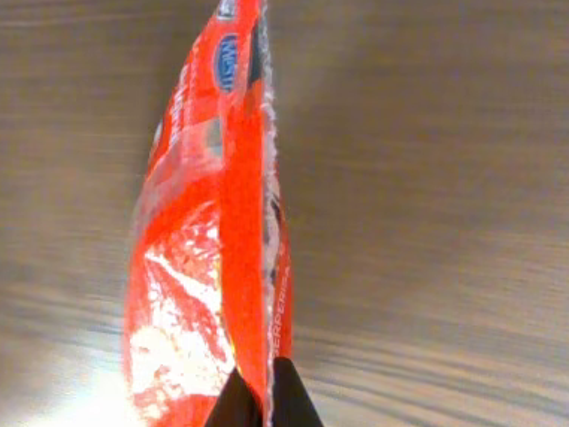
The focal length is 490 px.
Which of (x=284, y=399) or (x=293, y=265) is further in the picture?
(x=293, y=265)

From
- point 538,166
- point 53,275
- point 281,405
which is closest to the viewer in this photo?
point 281,405

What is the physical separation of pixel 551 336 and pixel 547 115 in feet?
0.236

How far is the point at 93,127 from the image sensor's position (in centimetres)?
23.3

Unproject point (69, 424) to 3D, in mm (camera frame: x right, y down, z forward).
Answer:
(-123, 121, 272)

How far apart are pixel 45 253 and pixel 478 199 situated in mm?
220

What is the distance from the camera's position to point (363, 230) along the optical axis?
0.602 ft

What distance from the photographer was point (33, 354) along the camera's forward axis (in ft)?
0.909

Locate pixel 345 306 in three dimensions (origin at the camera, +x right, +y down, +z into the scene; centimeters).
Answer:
(2.4, 3.6, 19.1)

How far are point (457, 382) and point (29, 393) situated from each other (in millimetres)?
246

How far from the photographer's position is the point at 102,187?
9.30 inches

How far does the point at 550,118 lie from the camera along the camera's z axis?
0.153 m

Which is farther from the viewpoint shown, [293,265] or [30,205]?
[30,205]

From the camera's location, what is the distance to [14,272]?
27.4 centimetres

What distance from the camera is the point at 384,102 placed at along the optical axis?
174 mm

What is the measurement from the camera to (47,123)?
0.246 metres

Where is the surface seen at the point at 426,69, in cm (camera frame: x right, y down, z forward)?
(4.8, -4.9, 16.6)

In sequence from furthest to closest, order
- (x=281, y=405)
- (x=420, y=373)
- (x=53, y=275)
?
(x=53, y=275) → (x=420, y=373) → (x=281, y=405)

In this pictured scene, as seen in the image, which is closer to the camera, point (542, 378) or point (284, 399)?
point (284, 399)

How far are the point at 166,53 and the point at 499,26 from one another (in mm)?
132

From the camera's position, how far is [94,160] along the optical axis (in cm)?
23.6

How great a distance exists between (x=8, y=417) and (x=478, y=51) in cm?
32.8
